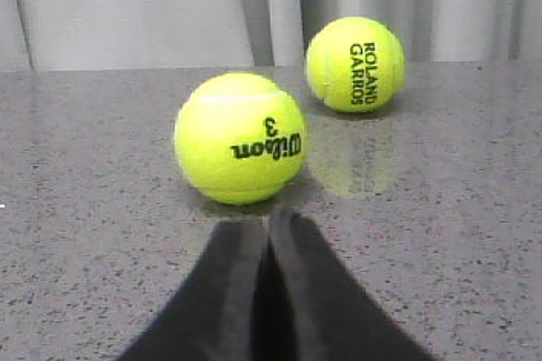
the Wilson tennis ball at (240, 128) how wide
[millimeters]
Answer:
66
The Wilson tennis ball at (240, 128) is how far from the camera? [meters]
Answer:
0.363
